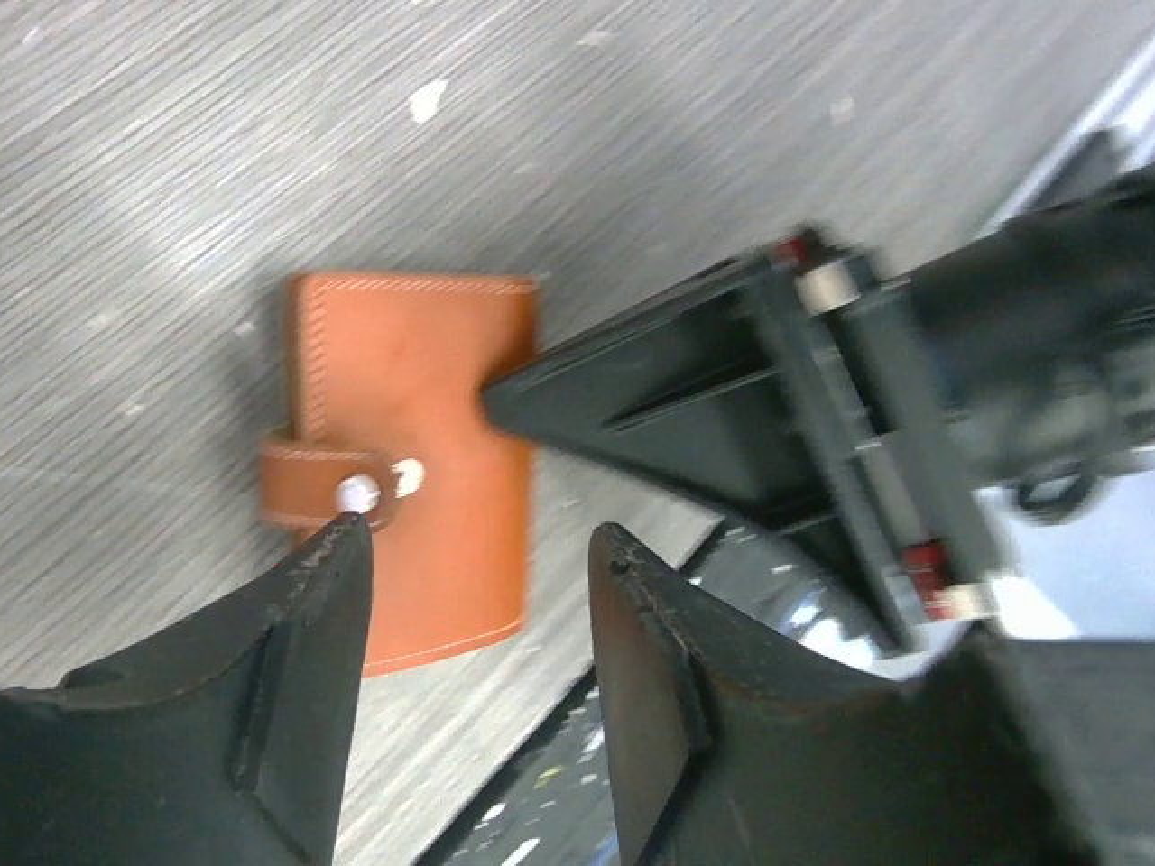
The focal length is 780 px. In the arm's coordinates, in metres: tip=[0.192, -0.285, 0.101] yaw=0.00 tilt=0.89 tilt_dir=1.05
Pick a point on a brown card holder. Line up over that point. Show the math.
Brown card holder: pixel (390, 450)
Where the gripper would land: (373, 488)
Gap right in the image: about 0.007 m
Gap up in the image: about 0.008 m
Image right, in the arm's axes = (cos(yaw), sin(yaw)) = (cos(0.00), sin(0.00)) = (1.000, 0.000)
Image up, in the arm's axes = (-sin(yaw), cos(yaw)) = (0.000, 1.000)
Move = gap right * image right + gap up * image up = 0.007 * (1.000, 0.000) + 0.008 * (0.000, 1.000) = (0.007, 0.008) m
Target = tip + move = (0.192, -0.285) + (0.007, 0.008) = (0.199, -0.277) m
Distance to move = sqrt(0.007^2 + 0.008^2) = 0.011 m
Lined up before moving (within 0.02 m)? 0.011 < 0.02, so yes
